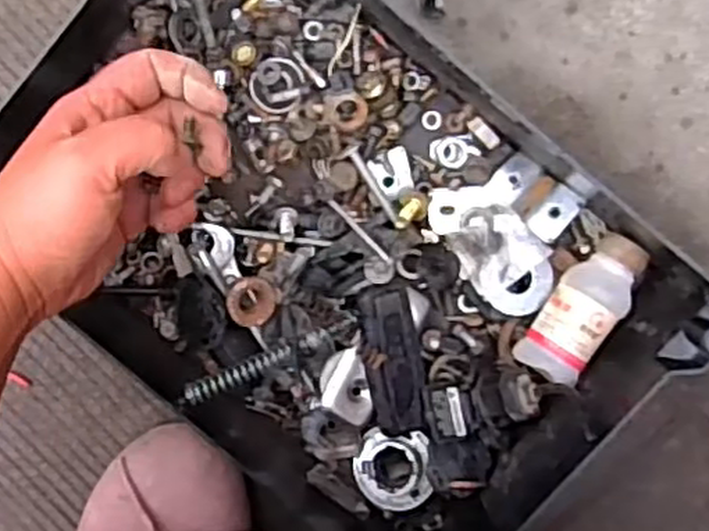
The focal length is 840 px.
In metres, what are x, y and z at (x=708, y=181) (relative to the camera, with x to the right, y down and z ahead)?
(0.191, -0.047, 0.474)

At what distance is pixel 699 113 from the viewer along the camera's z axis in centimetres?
46.8

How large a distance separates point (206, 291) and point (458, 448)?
0.16m

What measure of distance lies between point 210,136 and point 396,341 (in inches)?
5.77

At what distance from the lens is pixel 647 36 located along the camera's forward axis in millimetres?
461

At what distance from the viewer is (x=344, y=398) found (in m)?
0.45

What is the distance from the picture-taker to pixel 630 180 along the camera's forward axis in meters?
0.47

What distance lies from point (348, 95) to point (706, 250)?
0.714 feet

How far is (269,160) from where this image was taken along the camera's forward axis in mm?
451

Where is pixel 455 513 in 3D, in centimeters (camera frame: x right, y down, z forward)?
(5.4, 13.5, 47.8)

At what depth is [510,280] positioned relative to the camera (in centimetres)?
45.0

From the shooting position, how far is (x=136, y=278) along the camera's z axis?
454mm

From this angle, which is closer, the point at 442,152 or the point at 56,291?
the point at 56,291

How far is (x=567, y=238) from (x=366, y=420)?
0.15 m

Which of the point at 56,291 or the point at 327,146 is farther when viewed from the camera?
the point at 327,146

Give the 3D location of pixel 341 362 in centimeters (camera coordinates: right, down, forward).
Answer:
(-0.8, 5.0, 44.8)

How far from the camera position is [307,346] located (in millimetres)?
448

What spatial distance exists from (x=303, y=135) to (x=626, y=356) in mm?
199

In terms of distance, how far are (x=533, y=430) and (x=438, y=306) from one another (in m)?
0.08

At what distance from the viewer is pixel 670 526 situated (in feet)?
1.67

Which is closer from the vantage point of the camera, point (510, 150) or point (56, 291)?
point (56, 291)
